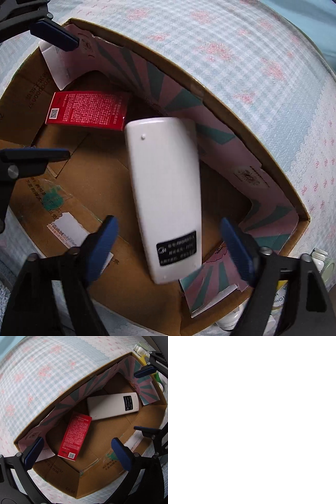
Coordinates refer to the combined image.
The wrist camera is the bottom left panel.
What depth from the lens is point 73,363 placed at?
0.194 m

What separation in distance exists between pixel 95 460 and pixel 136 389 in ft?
0.781

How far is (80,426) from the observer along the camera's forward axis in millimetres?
164

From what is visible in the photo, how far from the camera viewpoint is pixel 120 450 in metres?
0.087

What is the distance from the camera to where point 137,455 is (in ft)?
0.219

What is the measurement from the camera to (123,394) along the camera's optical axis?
18.1 centimetres

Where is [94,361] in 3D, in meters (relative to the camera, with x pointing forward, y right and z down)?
(0.199, 0.039, -0.183)

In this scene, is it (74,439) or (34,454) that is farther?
(74,439)

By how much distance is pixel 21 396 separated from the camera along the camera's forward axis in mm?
183

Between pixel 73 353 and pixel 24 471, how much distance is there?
30.7 cm

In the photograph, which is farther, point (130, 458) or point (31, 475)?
point (31, 475)

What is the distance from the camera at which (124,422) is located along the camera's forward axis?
199 mm

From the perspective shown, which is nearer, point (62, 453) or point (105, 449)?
point (62, 453)

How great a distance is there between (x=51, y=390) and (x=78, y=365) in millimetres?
110

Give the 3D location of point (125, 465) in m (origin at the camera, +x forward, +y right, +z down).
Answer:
(0.069, 0.047, 0.051)

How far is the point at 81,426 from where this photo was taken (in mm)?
164

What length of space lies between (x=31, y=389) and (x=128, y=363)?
27.7cm

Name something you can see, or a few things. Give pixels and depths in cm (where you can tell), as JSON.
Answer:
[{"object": "checked bedspread", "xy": [26, 381], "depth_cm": 18.3}, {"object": "box", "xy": [65, 480]}, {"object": "red carton", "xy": [75, 434], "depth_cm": 16.3}]
